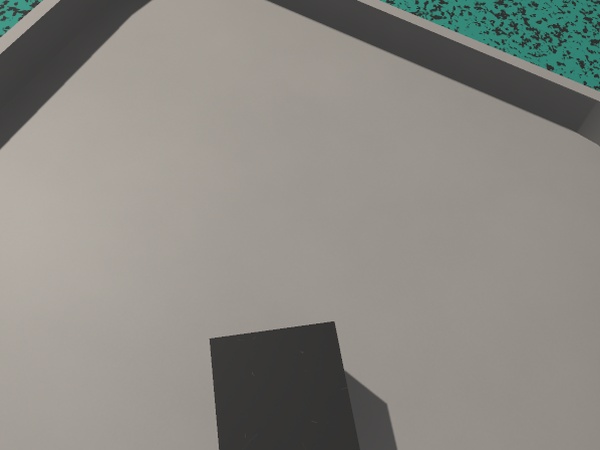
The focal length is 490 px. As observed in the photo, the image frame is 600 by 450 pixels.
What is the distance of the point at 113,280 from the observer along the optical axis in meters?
0.162

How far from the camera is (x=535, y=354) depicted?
165mm

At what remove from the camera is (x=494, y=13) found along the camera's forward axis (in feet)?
0.808

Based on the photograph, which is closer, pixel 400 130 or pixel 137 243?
pixel 137 243

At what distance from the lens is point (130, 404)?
0.146m

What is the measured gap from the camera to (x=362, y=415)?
151 millimetres

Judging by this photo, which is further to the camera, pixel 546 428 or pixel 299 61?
pixel 299 61

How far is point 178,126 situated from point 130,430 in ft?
0.363

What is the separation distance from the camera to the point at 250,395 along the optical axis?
119 mm

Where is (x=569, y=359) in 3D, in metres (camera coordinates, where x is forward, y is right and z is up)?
(0.166, 0.091, -0.045)

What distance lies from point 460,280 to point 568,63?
135 millimetres

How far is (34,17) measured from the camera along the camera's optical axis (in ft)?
0.610

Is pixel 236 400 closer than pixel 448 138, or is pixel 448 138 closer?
pixel 236 400

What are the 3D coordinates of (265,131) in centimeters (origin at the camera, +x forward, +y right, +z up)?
(19.6, -1.4, 3.7)

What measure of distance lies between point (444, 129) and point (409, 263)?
0.065 metres

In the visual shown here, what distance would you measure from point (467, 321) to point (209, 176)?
0.348 ft

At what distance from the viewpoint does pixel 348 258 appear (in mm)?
174
